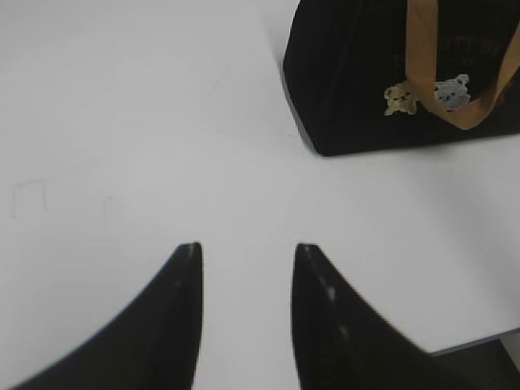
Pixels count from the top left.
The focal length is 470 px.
### Move the jaws to point at the black bag at (354,61): how far each way?
Right by 83 mm, then up by 11 mm

